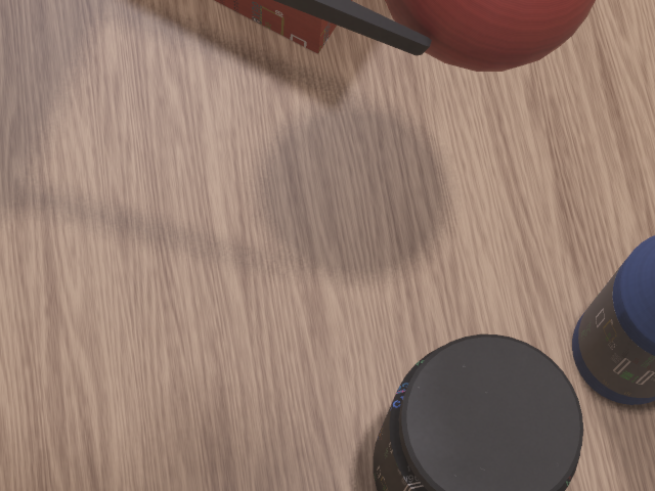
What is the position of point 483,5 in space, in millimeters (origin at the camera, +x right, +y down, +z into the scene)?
(52, -80, 442)

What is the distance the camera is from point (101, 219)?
2.316 feet

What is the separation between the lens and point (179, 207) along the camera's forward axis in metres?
0.71

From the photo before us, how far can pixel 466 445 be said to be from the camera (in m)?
0.56

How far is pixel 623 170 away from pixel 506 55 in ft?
0.96

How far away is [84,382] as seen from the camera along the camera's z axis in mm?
674

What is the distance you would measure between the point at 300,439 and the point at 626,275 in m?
0.18

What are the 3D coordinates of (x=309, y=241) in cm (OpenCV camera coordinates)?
(-1.0, -0.2, 70.8)

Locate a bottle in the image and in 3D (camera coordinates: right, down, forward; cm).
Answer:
(653, 318), at (14.6, 3.3, 59.3)

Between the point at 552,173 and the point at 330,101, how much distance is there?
0.425 feet

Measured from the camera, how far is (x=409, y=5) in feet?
1.50

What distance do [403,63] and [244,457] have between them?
0.24 meters

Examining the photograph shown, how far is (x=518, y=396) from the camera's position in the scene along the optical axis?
0.57 metres

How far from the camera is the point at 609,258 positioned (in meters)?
0.71

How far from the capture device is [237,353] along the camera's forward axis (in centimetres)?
68.4

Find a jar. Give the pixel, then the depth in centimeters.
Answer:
[481,421], 56.8 centimeters
